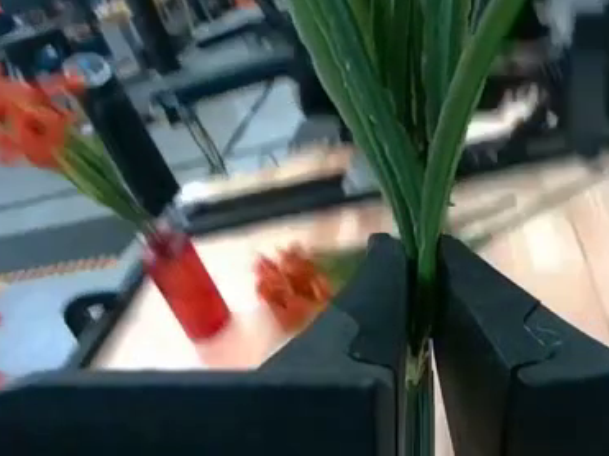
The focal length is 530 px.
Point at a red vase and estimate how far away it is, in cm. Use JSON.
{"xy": [178, 273], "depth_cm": 53.9}
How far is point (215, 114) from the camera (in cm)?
398.4
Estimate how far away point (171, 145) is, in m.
3.324
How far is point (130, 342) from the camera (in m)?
0.609
